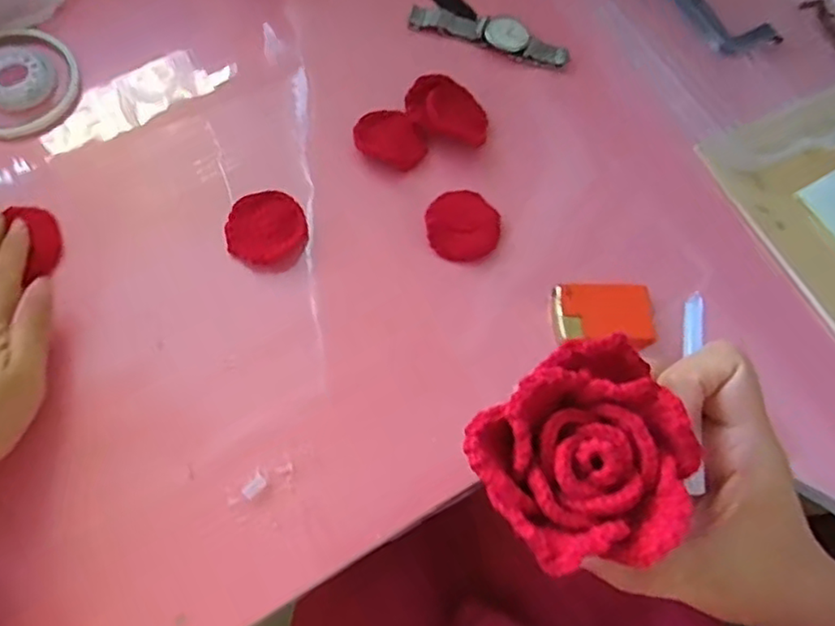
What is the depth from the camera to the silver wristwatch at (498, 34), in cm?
45.8
